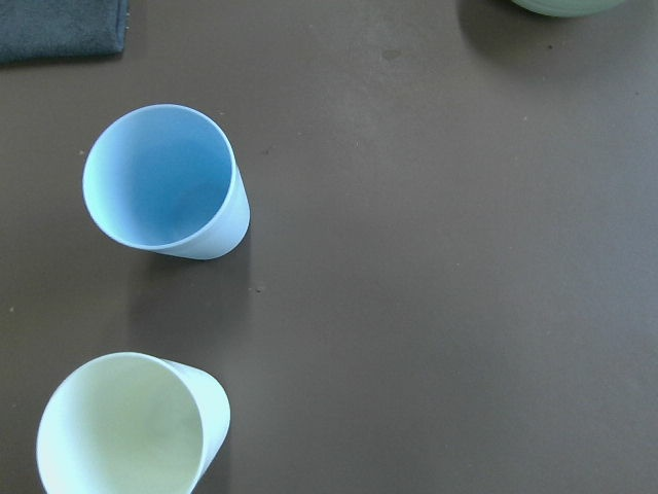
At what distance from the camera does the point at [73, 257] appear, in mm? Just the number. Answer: 317
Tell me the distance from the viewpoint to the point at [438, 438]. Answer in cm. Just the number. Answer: 28
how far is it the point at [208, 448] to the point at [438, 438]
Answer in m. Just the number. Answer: 0.14
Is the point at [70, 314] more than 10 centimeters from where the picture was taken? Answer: yes
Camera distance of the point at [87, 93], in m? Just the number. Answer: 0.34
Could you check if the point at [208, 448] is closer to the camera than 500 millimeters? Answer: yes
